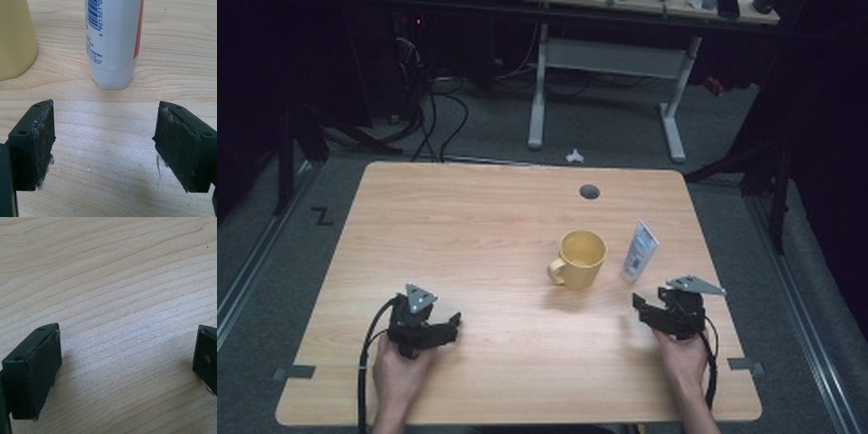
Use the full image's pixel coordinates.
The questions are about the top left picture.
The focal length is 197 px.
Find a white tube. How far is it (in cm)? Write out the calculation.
Position in the image: (114, 41)
Edges: (86, 45), (139, 45)
Span in the image = 139 − 86 = 53 px
Real span ≈ 3.5 cm
Depth = focal length × real span ÷ span in the image = 197 × 3.5 ÷ 53 = 13.0 cm
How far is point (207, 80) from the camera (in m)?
0.160
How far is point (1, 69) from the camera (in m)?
0.166
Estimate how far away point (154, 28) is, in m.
0.200
